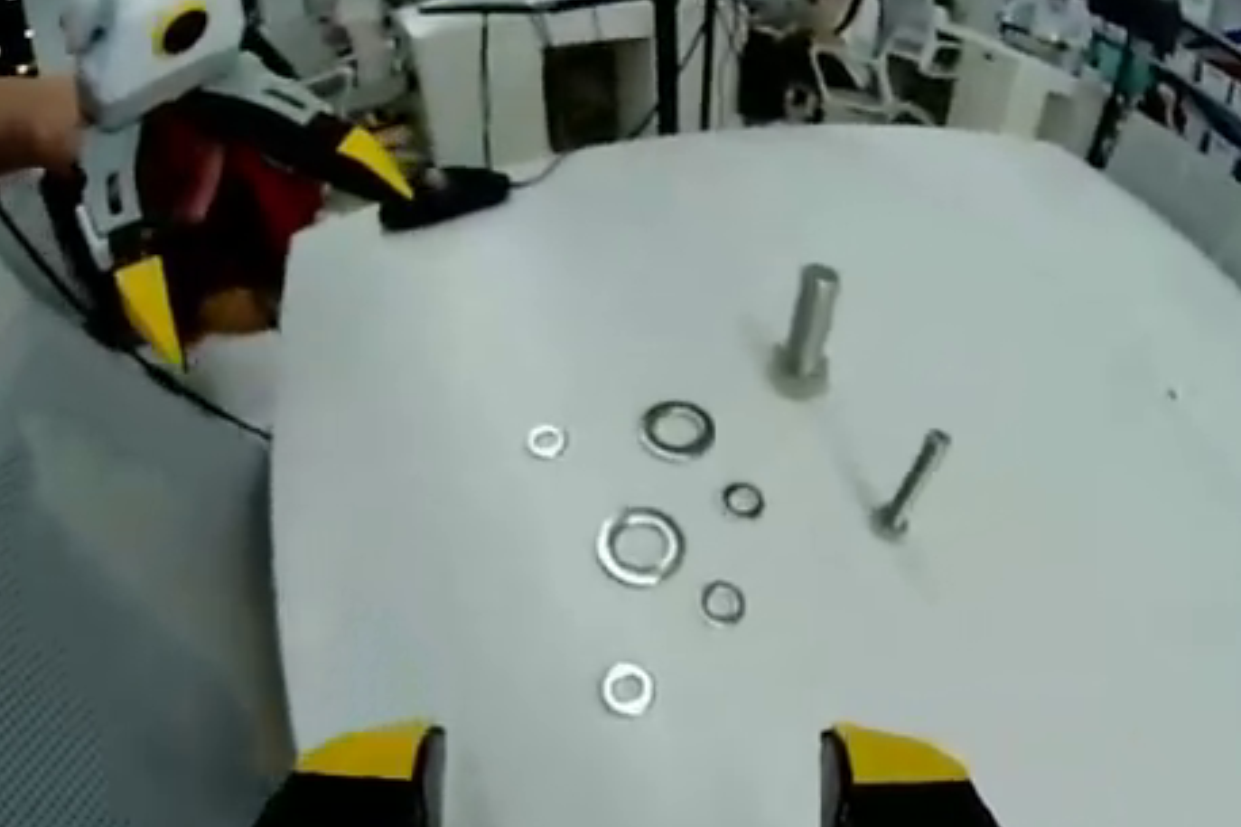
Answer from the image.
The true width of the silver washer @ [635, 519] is 3.4 cm.
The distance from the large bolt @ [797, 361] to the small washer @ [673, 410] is 6.5 cm.
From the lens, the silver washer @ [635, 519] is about 23.3 cm away.
